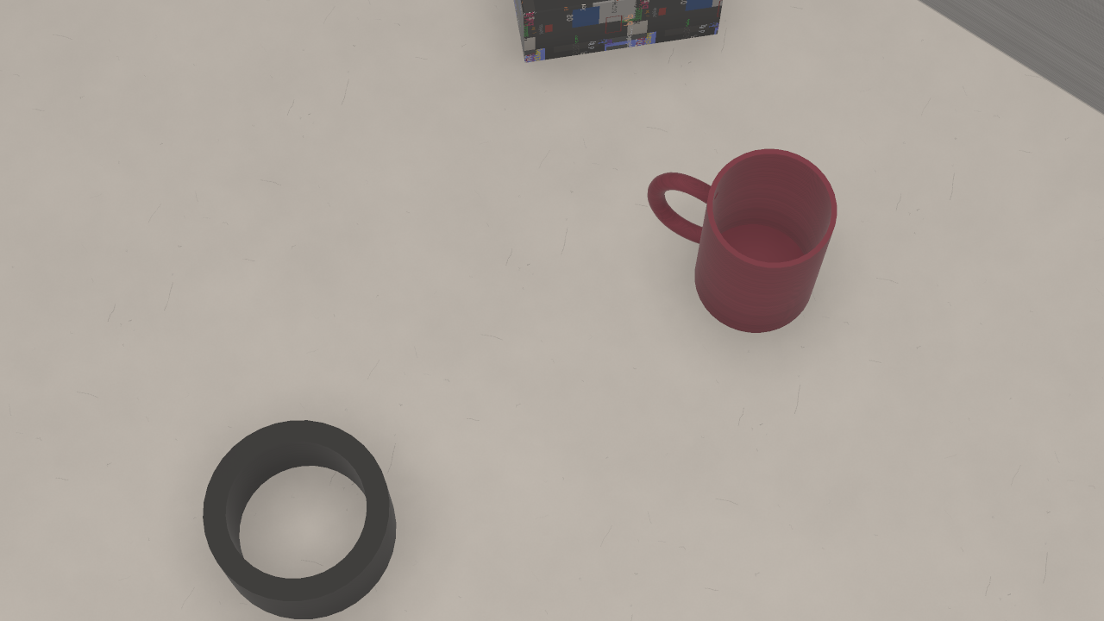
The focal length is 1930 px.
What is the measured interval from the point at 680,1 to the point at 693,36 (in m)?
0.048

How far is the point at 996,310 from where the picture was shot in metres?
1.132

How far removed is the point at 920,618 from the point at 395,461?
307 mm

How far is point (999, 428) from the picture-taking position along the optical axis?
1.107 m

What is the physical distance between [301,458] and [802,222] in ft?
1.037

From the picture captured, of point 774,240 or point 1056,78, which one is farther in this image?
point 1056,78

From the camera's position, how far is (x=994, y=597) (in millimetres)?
1073

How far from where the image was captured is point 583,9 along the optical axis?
1.138 meters

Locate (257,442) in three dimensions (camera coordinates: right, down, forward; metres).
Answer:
(-0.161, 0.072, 1.055)

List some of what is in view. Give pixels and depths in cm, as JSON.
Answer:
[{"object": "mug", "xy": [761, 226], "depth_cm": 114.7}]

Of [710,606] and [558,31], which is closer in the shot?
[710,606]

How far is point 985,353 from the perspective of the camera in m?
1.123

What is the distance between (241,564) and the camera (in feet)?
3.383

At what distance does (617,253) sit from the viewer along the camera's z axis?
45.10 inches

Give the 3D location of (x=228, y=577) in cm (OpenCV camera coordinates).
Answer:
(-17.3, 14.3, 103.4)

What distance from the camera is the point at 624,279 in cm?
114.0

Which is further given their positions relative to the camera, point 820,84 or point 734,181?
point 820,84

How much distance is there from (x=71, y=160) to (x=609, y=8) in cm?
33.7
